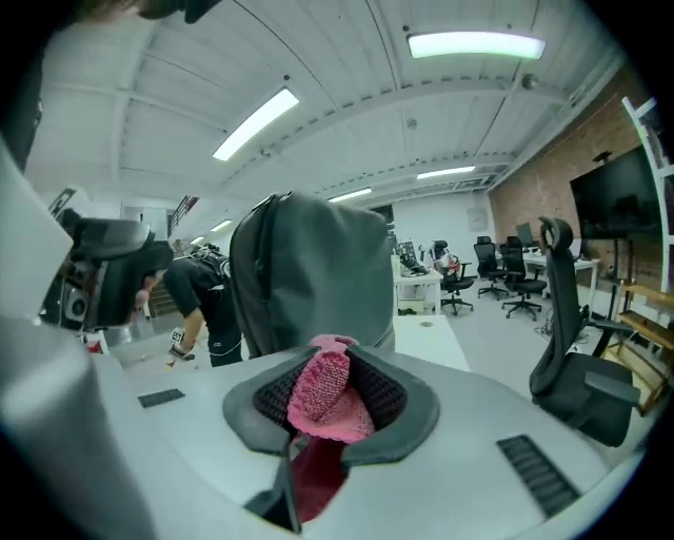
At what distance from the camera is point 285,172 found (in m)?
2.876

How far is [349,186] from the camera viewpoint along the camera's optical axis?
12.220ft

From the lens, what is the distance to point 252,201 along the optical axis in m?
3.730

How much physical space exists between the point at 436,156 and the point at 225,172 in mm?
4211

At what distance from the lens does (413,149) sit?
2417 mm

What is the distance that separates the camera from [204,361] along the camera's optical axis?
161.6 cm

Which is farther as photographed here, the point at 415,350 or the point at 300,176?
the point at 300,176

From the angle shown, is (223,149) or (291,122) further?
(291,122)

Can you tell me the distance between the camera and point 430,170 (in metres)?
2.867

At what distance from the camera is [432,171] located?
2.608 m

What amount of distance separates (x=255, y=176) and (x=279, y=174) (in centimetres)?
49.1

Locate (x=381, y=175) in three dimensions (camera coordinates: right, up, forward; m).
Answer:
(1.125, 2.130, 3.342)

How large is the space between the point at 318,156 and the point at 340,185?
136.0 centimetres

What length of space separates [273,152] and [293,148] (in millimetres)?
302

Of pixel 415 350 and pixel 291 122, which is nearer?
pixel 415 350

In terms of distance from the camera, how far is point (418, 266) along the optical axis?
5.511 feet

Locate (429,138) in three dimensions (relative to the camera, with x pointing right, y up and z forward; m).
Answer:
(1.655, 2.218, 2.067)
